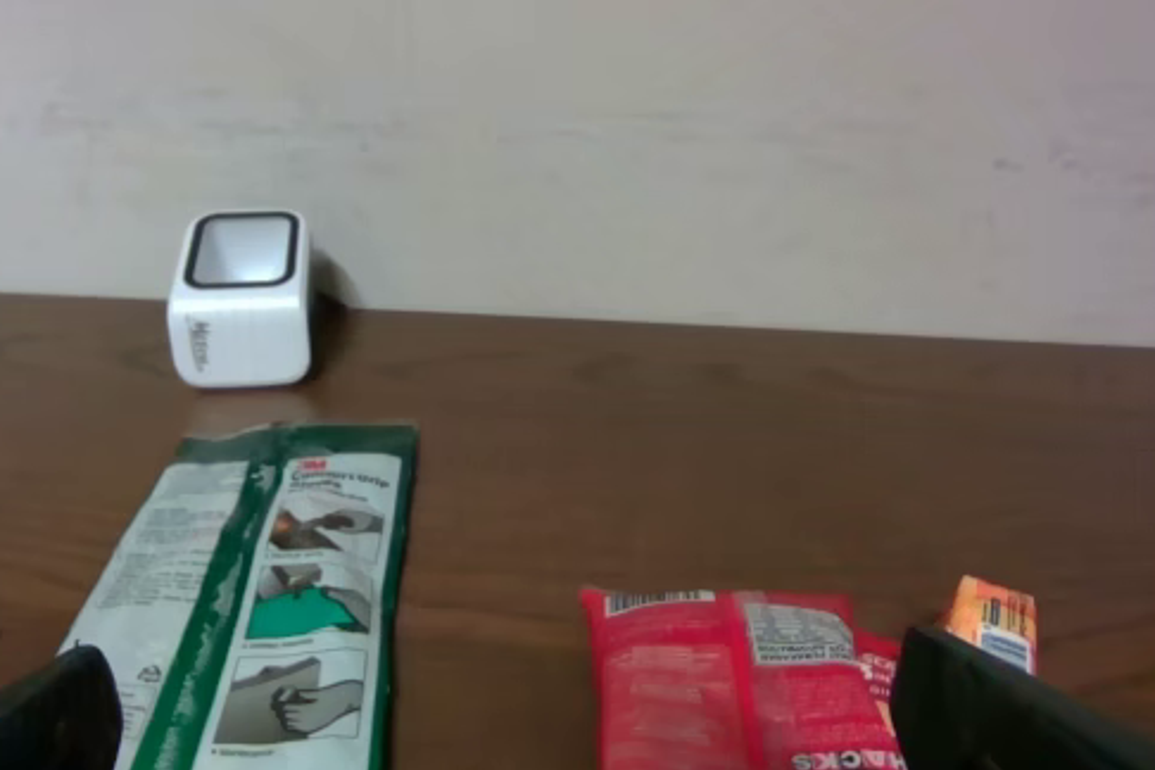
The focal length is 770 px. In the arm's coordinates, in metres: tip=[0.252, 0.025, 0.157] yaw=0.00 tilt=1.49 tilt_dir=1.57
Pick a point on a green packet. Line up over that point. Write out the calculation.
Green packet: at (241, 607)
Going straight down, the gripper lands: below the image
Offset right in the image ≈ -0.105 m
Offset up in the image ≈ 0.176 m
Image right, in the arm's axes = (cos(yaw), sin(yaw)) = (cos(0.00), sin(0.00)) = (1.000, 0.000)
Image up, in the arm's axes = (-sin(yaw), cos(yaw)) = (0.000, 1.000)
Move = offset right × image right + offset up × image up = -0.105 × (1.000, 0.000) + 0.176 × (0.000, 1.000) = (-0.105, 0.176) m
New position = tip + move = (0.252, 0.025) + (-0.105, 0.176) = (0.147, 0.201) m
Distance to move = √((-0.105)² + 0.176²) = 0.205 m
Lined up to begin with (within 0.02 m)? 0.205 ≥ 0.02, so no
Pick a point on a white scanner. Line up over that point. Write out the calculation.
White scanner: at (241, 293)
Going straight down, the gripper lands: below the image
Offset right in the image ≈ -0.157 m
Offset up in the image ≈ 0.388 m
Image right, in the arm's axes = (cos(yaw), sin(yaw)) = (cos(0.00), sin(0.00)) = (1.000, 0.000)
Image up, in the arm's axes = (-sin(yaw), cos(yaw)) = (0.000, 1.000)
Move = offset right × image right + offset up × image up = -0.157 × (1.000, 0.000) + 0.388 × (0.000, 1.000) = (-0.157, 0.388) m
New position = tip + move = (0.252, 0.025) + (-0.157, 0.388) = (0.095, 0.413) m
Distance to move = √((-0.157)² + 0.388²) = 0.419 m
Lined up to begin with (within 0.02 m)? 0.419 ≥ 0.02, so no
